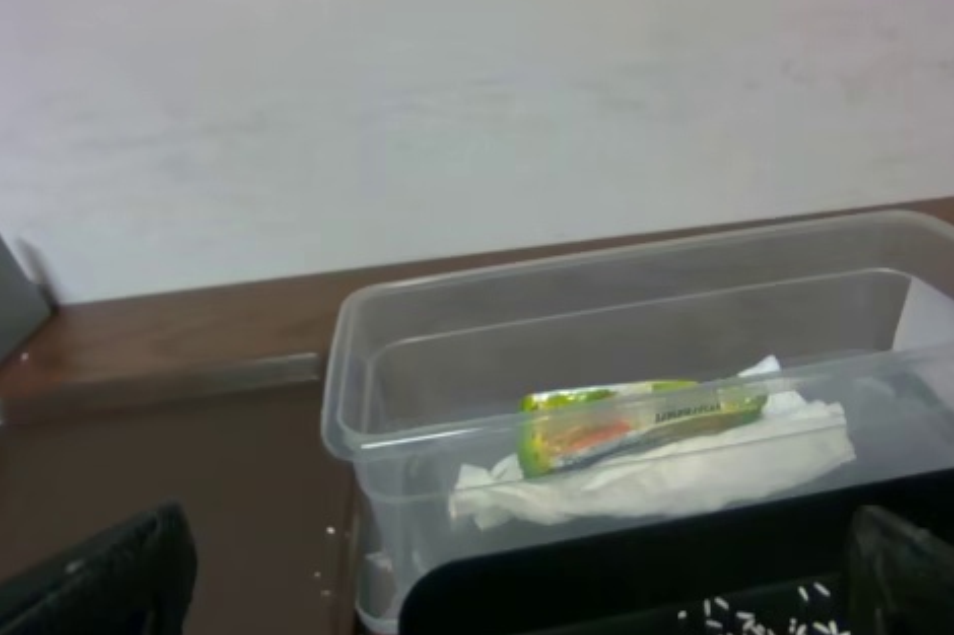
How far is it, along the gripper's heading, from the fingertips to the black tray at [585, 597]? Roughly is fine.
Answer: Still 5 in.
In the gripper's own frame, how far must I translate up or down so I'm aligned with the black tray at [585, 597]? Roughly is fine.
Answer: Move the gripper 6 in down.
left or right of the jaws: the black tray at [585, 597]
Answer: Easy: right.
